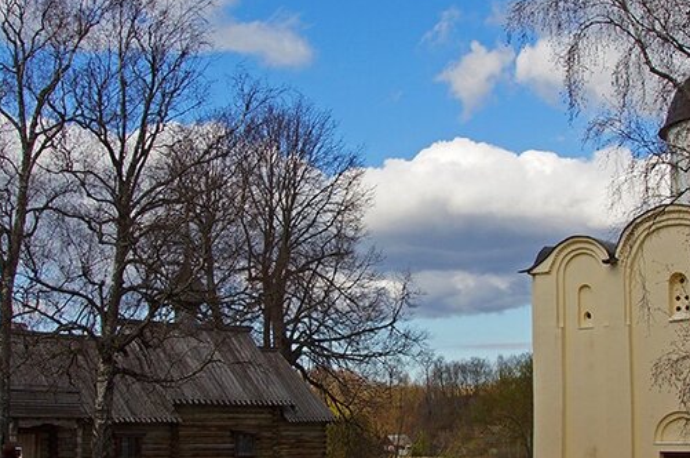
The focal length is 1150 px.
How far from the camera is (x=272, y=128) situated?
4684 cm

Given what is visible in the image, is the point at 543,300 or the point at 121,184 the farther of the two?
the point at 543,300

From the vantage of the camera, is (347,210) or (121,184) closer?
(121,184)

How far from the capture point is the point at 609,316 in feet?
103

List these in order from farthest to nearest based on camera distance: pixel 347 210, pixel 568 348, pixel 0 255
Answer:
pixel 347 210, pixel 568 348, pixel 0 255

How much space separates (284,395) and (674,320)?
51.4 ft

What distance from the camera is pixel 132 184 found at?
2761 cm

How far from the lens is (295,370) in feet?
143

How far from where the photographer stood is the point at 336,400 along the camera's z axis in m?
46.7

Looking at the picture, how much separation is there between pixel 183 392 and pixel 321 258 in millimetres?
9123

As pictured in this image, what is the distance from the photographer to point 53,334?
27199 millimetres

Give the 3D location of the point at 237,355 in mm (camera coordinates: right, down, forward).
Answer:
(-3745, 4418, 40339)

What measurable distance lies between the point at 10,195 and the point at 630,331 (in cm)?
1630

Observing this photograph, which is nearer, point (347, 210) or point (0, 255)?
point (0, 255)

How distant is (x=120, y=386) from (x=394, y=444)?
26091mm

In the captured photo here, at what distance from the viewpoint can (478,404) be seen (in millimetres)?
78193

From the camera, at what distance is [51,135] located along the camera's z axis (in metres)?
27.4

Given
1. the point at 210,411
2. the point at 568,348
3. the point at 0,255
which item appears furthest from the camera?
the point at 210,411

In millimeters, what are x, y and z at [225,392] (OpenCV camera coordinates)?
(-4062, 5558, 39195)

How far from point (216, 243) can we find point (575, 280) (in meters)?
10.2

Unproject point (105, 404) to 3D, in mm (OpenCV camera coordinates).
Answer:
(-5716, 4204, 27626)

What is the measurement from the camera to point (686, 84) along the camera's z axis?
1922 centimetres

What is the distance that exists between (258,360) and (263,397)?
4.79 feet
